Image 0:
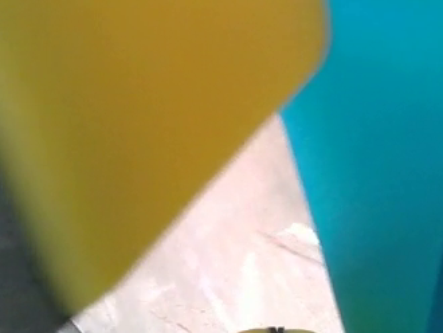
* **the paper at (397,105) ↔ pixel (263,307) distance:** 7.5 centimetres
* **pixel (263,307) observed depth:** 13.4 centimetres
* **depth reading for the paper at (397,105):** 7.6 centimetres
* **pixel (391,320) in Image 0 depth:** 9.2 centimetres
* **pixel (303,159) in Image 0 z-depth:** 9.6 centimetres
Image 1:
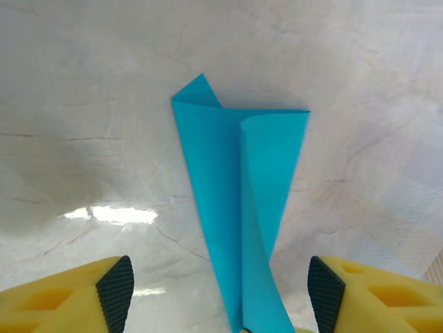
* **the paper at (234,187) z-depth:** 13.9 centimetres
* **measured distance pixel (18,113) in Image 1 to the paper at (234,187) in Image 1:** 9.4 centimetres
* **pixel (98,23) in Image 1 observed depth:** 8.1 centimetres
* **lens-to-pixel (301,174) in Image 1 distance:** 16.8 centimetres
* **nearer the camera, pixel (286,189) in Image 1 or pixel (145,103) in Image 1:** Pixel (145,103) in Image 1
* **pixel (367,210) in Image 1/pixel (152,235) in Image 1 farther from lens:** Pixel (367,210) in Image 1
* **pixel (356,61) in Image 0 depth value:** 8.0 centimetres
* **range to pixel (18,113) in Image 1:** 8.0 centimetres
